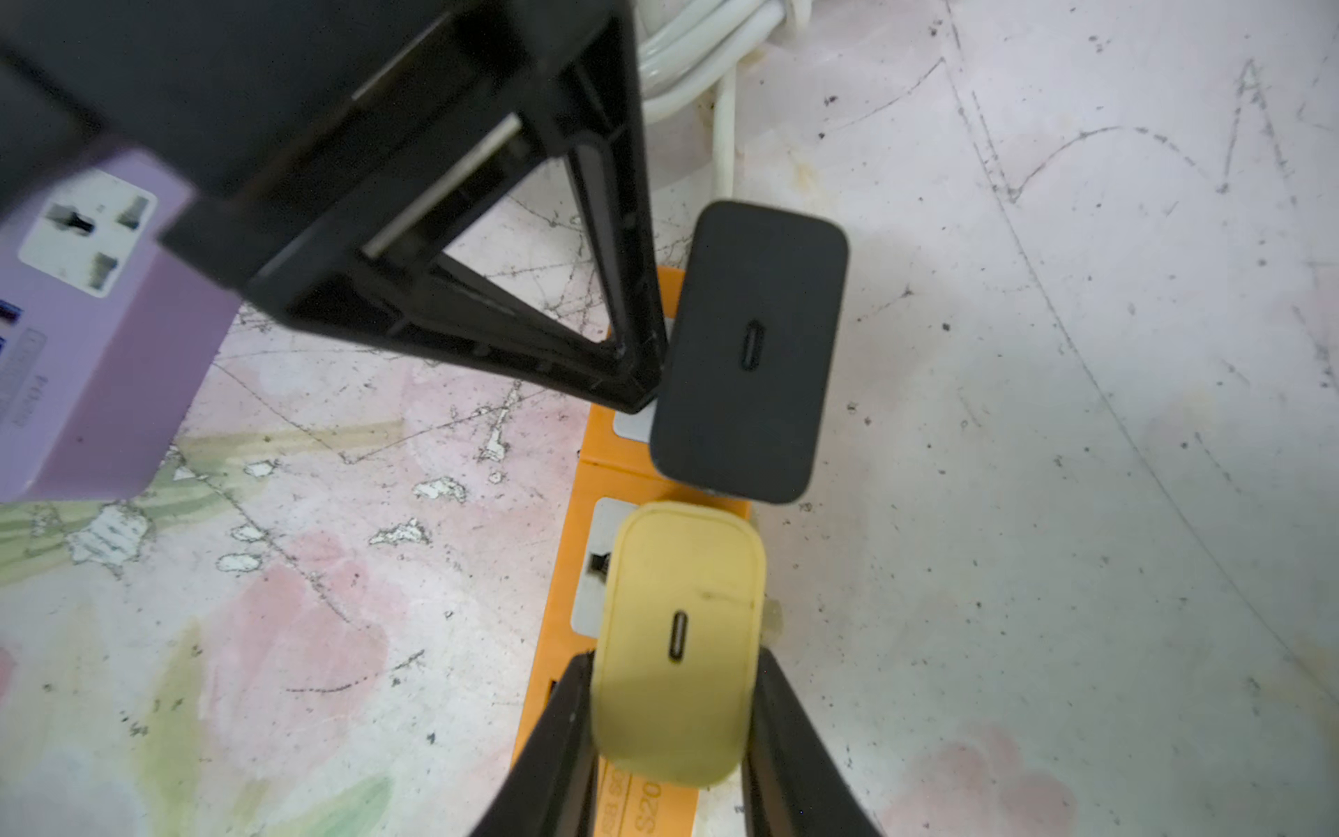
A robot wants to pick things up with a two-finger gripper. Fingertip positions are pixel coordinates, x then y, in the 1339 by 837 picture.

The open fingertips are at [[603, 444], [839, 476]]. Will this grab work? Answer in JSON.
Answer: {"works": true}

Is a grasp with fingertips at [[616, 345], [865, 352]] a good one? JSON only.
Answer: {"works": true}

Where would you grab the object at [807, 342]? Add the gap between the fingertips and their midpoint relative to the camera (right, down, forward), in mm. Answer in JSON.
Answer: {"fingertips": [[626, 357], [842, 405]], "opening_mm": 51, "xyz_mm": [16, -7, 110]}

